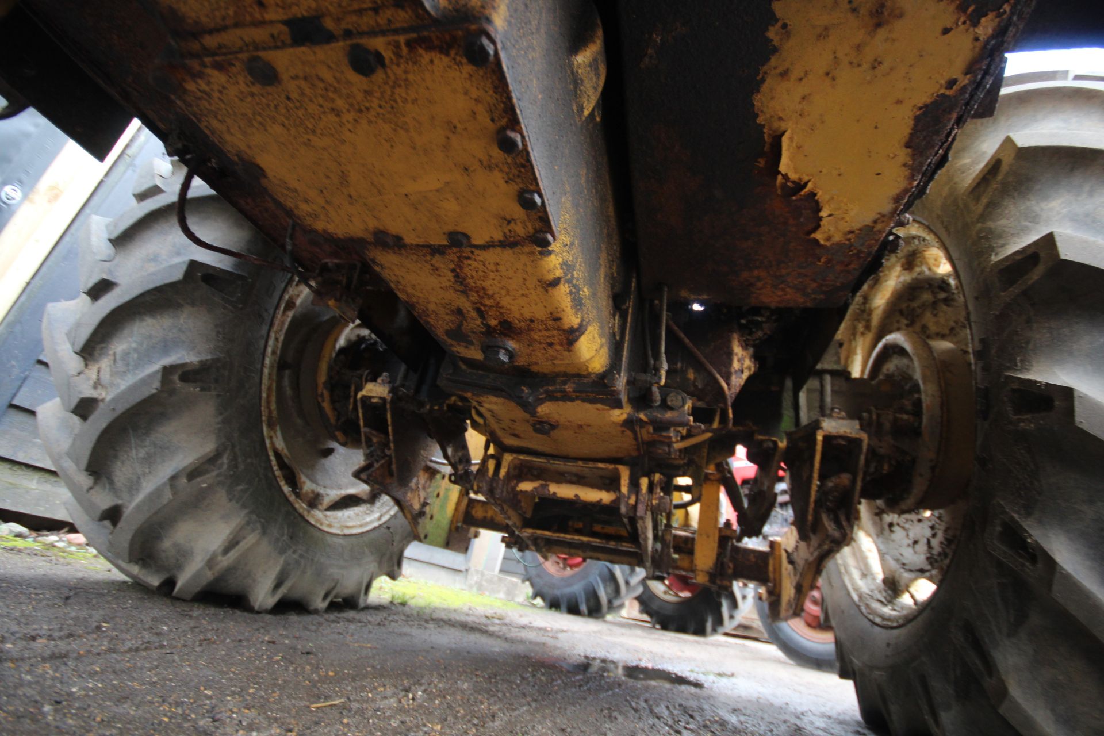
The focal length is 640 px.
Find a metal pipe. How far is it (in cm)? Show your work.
Pixel: (705, 367)
Opposite edges: (669, 317), (731, 427)
Span in pixels = sqrt((731 - 669)^2 + (427 - 317)^2) = 126 px
Actual span ≈ 24.7 cm
Depth = focal length * actual span / span in pixels = 640 * 24.7 / 126 = 125.5 cm
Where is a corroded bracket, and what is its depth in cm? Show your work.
Pixel: (816, 506)
Opposite edges: (787, 617), (840, 421)
Span in pixels = sqrt((840 - 787)^2 + (617 - 421)^2) = 203 px
Actual span ≈ 41.6 cm
Depth = focal length * actual span / span in pixels = 640 * 41.6 / 203 = 131.2 cm
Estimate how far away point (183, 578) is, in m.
1.35
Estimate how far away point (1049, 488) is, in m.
0.96
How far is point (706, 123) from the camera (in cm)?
86.3
